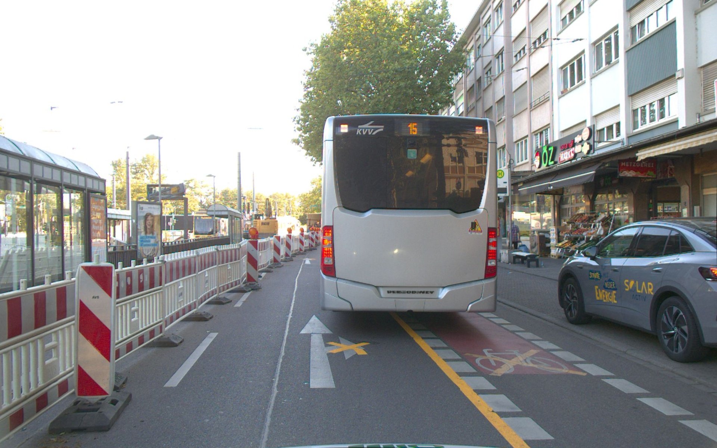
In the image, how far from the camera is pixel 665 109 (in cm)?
1871

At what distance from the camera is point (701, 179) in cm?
1743

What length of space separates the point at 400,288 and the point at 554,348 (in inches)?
83.8

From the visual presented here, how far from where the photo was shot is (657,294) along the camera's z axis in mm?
7432

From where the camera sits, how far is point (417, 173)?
822 centimetres

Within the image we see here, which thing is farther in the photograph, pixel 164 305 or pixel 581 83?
pixel 581 83

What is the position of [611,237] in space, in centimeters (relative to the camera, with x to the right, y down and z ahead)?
(362, 24, 882)

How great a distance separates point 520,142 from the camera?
3459 centimetres

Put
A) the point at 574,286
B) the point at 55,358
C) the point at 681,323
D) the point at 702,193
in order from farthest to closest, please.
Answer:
the point at 702,193, the point at 574,286, the point at 681,323, the point at 55,358

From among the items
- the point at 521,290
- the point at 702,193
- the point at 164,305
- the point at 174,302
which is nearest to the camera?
the point at 164,305

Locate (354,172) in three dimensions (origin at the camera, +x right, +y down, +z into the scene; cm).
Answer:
(-14, -62, 822)

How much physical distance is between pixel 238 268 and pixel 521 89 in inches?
962

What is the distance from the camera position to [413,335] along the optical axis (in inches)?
336

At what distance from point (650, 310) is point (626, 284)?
575 millimetres

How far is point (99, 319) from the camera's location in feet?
15.9

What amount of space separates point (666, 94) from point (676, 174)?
2.41m

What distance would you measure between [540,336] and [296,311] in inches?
178

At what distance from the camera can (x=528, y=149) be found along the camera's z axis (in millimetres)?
32831

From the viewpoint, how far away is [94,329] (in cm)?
484

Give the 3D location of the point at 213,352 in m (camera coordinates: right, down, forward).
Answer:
(-1.83, 1.54, 7.33)

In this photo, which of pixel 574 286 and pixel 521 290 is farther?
pixel 521 290

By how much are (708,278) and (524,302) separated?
591 cm
